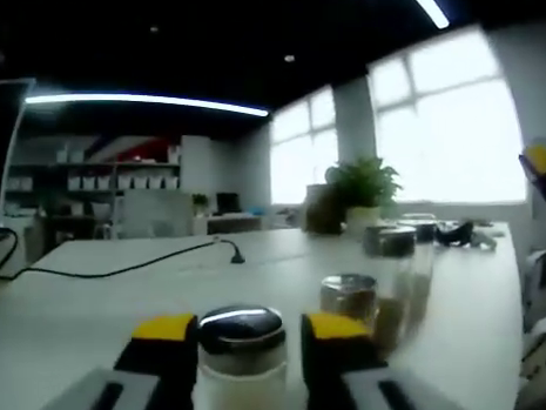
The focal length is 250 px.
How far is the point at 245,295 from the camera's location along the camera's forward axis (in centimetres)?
38.3

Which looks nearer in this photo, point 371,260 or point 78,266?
point 371,260

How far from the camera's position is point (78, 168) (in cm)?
406.5

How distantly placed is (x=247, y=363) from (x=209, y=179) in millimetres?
5820

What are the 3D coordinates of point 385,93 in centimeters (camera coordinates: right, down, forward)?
(146.0, -140.7, 266.2)

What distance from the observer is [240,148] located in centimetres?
638.1

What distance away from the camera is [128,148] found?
15.689ft

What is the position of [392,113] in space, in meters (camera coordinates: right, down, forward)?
(1.492, -1.117, 2.619)

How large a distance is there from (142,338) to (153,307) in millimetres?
268

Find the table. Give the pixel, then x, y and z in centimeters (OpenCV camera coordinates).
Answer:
(105, 304), at (-24.7, 15.0, 28.0)

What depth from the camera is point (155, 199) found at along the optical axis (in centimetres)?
142.3

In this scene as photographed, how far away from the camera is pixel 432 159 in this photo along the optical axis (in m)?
2.216

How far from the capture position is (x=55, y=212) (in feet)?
11.885

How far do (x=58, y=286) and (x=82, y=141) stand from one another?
569.8 cm

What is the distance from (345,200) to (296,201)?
324.3 centimetres

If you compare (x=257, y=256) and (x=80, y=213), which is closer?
(x=257, y=256)

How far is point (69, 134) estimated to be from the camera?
3.986 meters

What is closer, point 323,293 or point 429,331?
point 323,293
